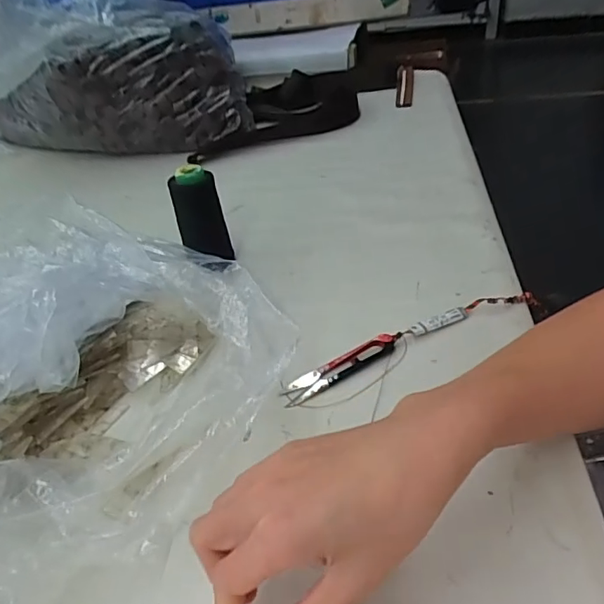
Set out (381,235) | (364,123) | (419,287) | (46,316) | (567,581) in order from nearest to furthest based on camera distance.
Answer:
(567,581)
(46,316)
(419,287)
(381,235)
(364,123)

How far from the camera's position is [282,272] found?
0.574m

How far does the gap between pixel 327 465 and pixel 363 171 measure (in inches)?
21.92

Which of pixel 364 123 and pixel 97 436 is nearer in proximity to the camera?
pixel 97 436

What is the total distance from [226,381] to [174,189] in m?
0.226

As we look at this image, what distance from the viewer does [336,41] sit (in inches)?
54.05

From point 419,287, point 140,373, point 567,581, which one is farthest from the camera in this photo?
point 419,287

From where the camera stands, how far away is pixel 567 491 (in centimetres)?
32.6

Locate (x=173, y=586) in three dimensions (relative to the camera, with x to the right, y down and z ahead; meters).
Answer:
(-0.077, 0.170, 0.315)

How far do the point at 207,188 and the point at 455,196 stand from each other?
308 millimetres

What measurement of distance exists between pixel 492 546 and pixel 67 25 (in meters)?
0.880

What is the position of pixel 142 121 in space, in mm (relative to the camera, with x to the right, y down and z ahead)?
(-253, -286, 831)

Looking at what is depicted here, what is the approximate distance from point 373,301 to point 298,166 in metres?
0.360

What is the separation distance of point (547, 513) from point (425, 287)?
0.792 feet

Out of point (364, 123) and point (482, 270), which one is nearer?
point (482, 270)

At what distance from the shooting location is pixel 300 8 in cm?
122.3

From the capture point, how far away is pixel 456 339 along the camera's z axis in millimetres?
450

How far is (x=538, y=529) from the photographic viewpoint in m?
0.310

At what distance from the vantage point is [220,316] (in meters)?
0.424

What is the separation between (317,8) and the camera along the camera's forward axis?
1.221m

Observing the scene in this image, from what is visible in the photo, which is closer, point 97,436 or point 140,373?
point 97,436

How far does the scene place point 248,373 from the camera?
41.6 centimetres

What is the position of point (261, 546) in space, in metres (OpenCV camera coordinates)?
(-0.019, 0.114, 0.244)
